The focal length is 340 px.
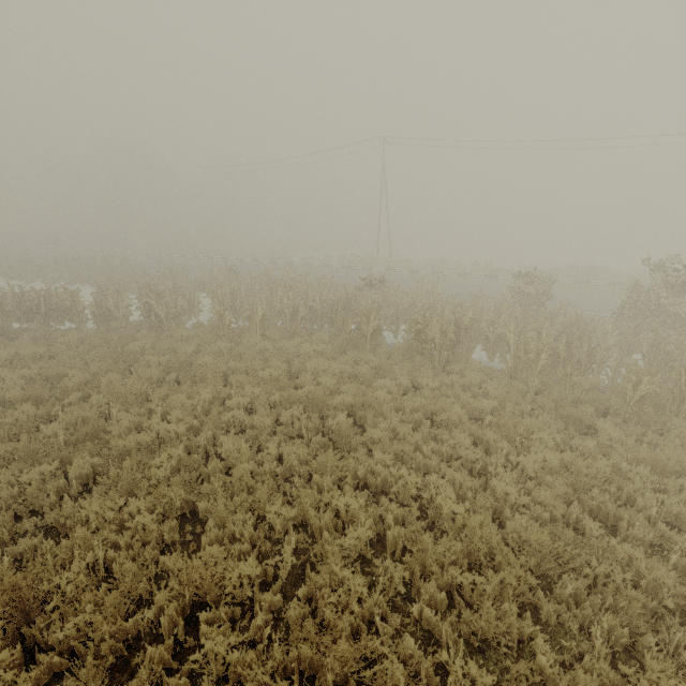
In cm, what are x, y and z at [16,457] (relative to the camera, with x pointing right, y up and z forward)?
(-592, -207, 622)

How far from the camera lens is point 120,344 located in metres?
11.9

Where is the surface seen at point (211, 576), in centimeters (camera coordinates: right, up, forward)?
(-166, -296, 435)

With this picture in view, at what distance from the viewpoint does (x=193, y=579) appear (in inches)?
163

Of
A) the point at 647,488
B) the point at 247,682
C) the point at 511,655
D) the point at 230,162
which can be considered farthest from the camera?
the point at 230,162

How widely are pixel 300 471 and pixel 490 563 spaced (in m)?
3.33

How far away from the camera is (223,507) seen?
210 inches

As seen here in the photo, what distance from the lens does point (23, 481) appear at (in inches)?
224

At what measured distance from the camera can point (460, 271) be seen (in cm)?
2894

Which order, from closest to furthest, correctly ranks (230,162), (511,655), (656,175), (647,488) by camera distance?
(511,655) < (647,488) < (230,162) < (656,175)

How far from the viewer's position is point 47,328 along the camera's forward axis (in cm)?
1375

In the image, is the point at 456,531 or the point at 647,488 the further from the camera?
the point at 647,488

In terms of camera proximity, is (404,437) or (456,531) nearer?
(456,531)

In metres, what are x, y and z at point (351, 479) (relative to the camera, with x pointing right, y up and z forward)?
(0.14, -2.45, 6.16)

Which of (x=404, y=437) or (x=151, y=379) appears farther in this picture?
(x=151, y=379)

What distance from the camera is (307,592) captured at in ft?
14.4

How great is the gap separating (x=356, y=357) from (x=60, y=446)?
7862 mm

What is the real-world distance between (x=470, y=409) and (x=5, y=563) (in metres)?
8.70

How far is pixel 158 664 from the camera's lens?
143 inches

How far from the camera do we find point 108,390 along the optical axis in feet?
29.2

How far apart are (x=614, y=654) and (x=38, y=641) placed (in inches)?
256

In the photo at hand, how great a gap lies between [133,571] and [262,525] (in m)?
1.70
